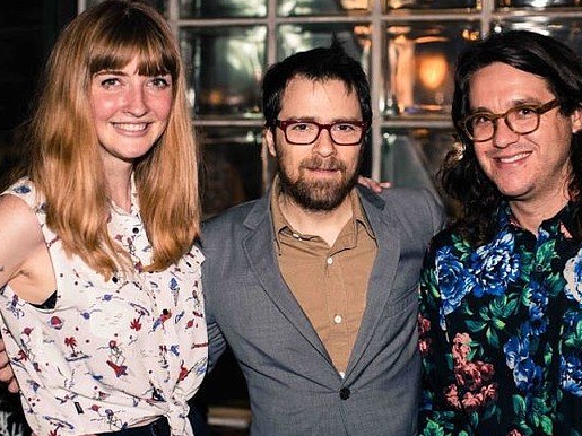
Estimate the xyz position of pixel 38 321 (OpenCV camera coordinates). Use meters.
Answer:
(-0.58, 0.24, 2.08)

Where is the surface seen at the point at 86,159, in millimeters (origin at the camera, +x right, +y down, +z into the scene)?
(-483, -138, 2133)

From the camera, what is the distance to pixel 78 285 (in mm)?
2077

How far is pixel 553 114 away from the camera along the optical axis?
2.19 metres

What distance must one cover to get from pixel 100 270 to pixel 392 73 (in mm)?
1958

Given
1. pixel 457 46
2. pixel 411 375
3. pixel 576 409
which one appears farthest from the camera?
pixel 457 46

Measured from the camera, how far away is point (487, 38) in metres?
2.36

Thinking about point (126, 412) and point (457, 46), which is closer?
point (126, 412)

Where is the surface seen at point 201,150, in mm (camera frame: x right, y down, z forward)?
(-266, -200, 2681)

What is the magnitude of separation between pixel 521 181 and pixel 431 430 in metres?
0.72

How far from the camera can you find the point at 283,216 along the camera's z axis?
8.42ft

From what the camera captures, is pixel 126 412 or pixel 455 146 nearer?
pixel 126 412

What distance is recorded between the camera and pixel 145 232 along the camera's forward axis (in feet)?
7.63

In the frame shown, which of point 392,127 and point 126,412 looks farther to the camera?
point 392,127

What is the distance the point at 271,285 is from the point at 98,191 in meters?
0.55

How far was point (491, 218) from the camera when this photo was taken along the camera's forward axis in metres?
2.40

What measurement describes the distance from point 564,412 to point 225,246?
1.01 m

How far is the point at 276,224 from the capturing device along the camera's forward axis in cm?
255

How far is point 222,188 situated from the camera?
390 centimetres

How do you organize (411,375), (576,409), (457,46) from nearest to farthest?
(576,409) → (411,375) → (457,46)

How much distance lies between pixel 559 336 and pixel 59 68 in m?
1.35

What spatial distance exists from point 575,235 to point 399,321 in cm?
55

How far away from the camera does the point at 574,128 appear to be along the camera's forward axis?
2.26 m
